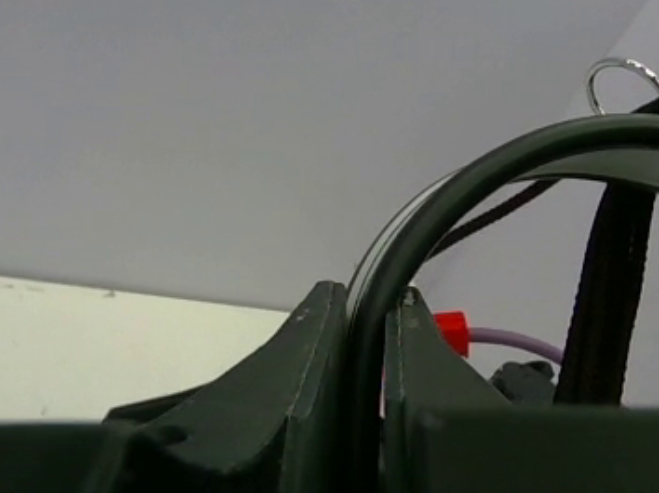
Q1. does the camera sit more than 500mm from the spot at pixel x=520, y=300
Options: Yes | No
A1. Yes

Q2. Of the spot at pixel x=304, y=346 and the spot at pixel x=127, y=77, is the latter farther from the camera?
Options: Yes | No
A2. Yes

Q3. As seen in the photo, which lies farther from the camera: the spot at pixel x=369, y=166 or the spot at pixel x=84, y=92?
Options: the spot at pixel x=84, y=92 | the spot at pixel x=369, y=166
A3. the spot at pixel x=369, y=166

Q4. How far is the spot at pixel x=41, y=129 from where the picture was taken?
Options: 407mm | 230mm | 719mm
A4. 719mm

Q5. How far apart, point to point, are the spot at pixel x=84, y=92 and the spot at pixel x=41, y=129?
Options: 55mm | 28mm
A5. 55mm

